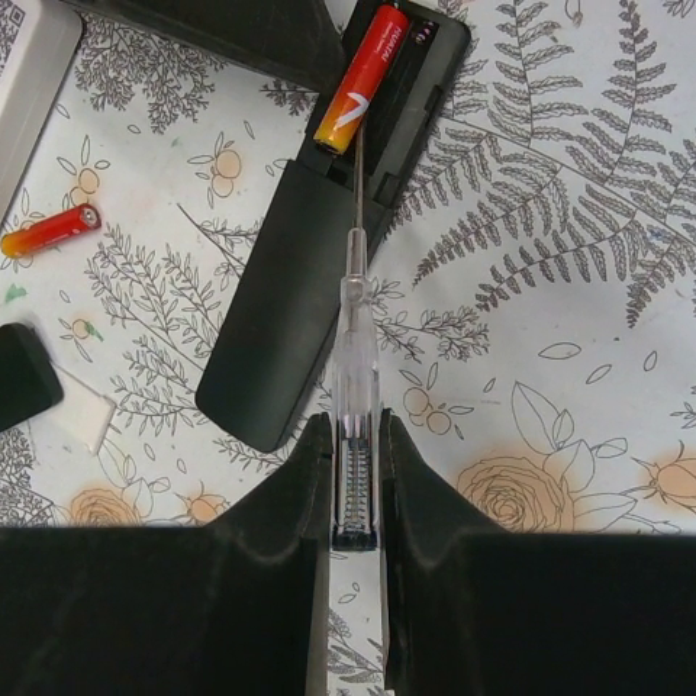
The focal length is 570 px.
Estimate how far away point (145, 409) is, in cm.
22.9
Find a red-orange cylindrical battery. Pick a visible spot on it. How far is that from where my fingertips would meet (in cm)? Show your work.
Where the fingertips would meet: at (360, 427), depth ~ 14.9 cm
Red-orange cylindrical battery: at (386, 35), depth ~ 16.4 cm
Ahead = object depth - fingertip depth = 16.4 - 14.9 = 1.5 cm
Right of the fingertips ~ 0.7 cm
Down from the fingertips ~ -11.2 cm
Straight-line distance = sqrt(ahead**2 + right**2 + down**2) = sqrt(1.5**2 + 0.7**2 + (-11.2)**2) = 11.3 cm
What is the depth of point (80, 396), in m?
0.236
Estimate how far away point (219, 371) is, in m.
0.200
